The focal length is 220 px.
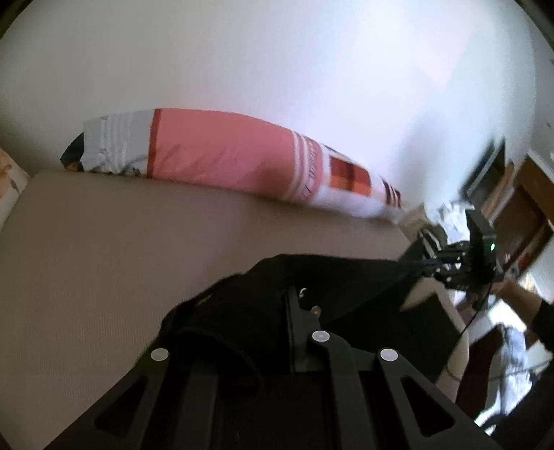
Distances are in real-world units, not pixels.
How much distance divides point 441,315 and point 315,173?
0.57 meters

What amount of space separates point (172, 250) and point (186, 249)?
21 millimetres

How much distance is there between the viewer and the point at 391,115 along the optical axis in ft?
1.84

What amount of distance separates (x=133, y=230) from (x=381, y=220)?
0.81 m

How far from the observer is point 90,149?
0.28m

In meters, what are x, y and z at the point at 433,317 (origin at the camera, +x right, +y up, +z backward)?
(0.449, -0.256, -0.479)

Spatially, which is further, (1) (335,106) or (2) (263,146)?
(1) (335,106)

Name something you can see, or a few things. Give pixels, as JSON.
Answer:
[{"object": "pants", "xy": [330, 279]}]

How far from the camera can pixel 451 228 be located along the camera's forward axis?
1.06 meters

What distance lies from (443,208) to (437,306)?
976mm

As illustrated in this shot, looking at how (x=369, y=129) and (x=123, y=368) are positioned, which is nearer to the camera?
(x=123, y=368)

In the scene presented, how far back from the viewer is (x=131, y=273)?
0.747 ft

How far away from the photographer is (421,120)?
24.21 inches

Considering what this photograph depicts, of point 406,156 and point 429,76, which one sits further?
point 406,156

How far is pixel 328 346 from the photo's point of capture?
0.234 feet

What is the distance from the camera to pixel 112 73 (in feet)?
0.82

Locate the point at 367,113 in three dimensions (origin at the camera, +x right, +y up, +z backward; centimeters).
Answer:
(25.3, 31.3, -53.0)

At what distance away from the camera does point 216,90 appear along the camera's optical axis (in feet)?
1.21
